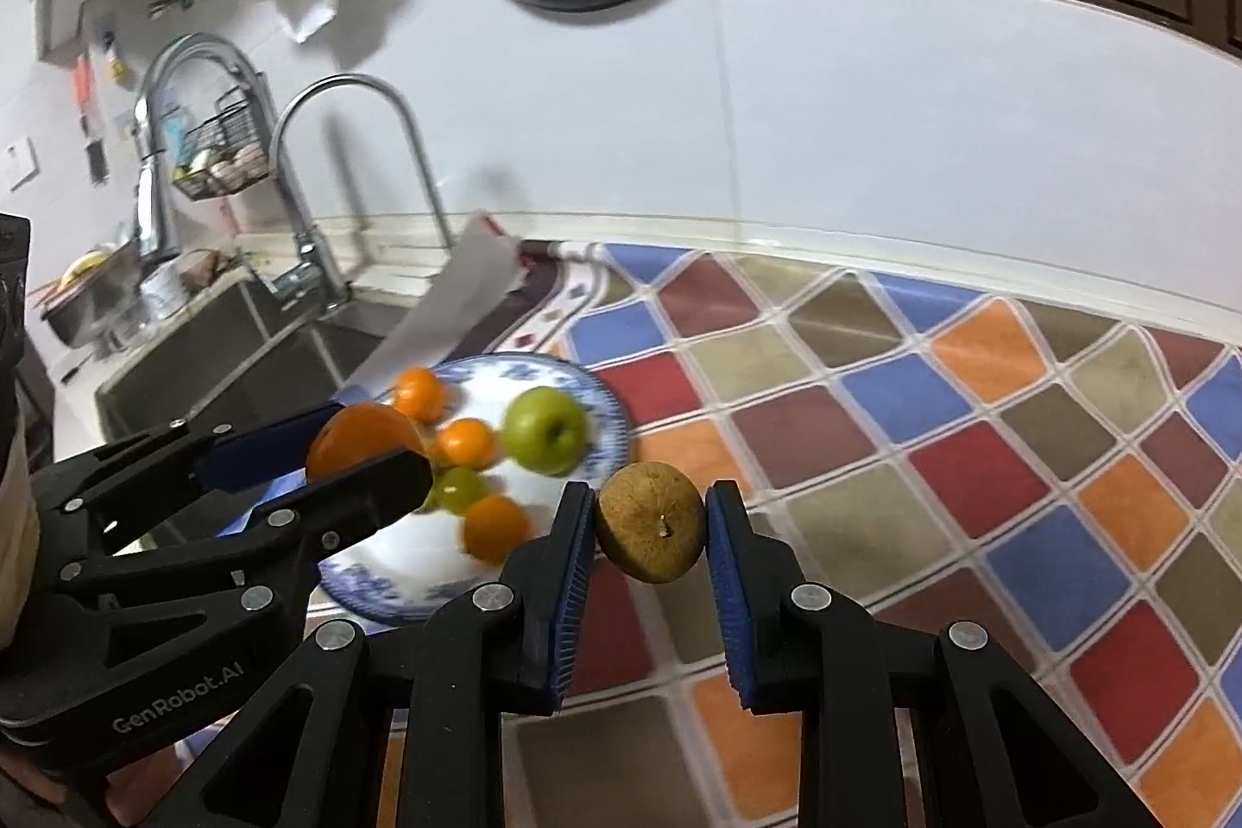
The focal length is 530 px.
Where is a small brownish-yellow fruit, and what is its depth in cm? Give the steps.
Position in the image: (651, 520)
Edges: (650, 461), (650, 584)
Size in pixels = 584 - 461 = 123 px
Physical size: about 2.8 cm
Distance from the camera = focal length * physical size / size in pixels = 530 * 2.8 / 123 = 12.1 cm
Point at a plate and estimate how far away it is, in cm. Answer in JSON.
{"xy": [607, 403], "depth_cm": 32.6}
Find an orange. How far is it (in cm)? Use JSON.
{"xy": [356, 438], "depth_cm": 14.4}
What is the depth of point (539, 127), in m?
0.427
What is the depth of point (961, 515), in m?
0.232
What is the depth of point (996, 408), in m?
0.284
